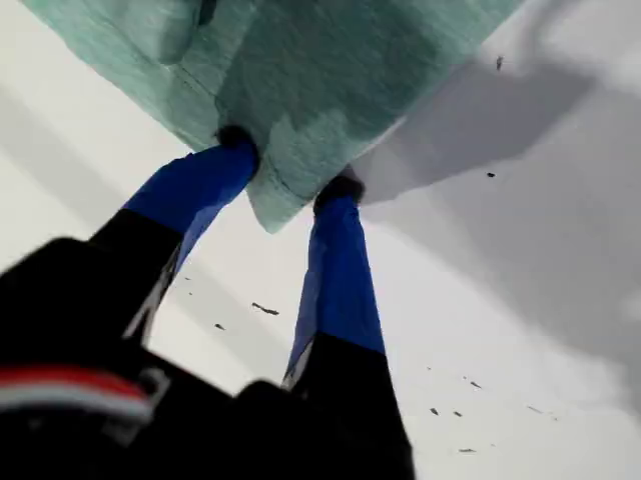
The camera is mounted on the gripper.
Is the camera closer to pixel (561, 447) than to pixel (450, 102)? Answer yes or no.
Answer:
no
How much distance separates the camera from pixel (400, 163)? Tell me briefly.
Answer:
Close to 13.5 centimeters.
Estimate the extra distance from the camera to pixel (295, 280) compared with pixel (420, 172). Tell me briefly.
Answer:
Roughly 5.9 centimeters farther from the camera.
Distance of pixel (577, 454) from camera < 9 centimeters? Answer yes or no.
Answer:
no
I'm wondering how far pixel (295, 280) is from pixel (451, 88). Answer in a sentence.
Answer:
I get 10.0 centimeters.
